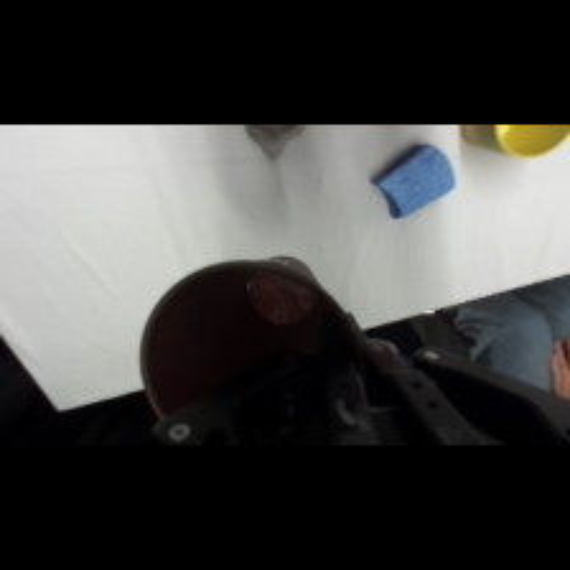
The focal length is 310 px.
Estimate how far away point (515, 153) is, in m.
0.30
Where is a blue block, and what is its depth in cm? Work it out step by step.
Pixel: (423, 174)
Edges: (404, 159), (428, 201)
Span in pixels = sqrt((428 - 404)**2 + (201 - 159)**2) = 48 px
Physical span ~ 5.6 cm
Distance from the camera = focal length * physical span / span in pixels = 310 * 5.6 / 48 = 36.2 cm
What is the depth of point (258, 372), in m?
0.11
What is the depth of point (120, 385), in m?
0.51
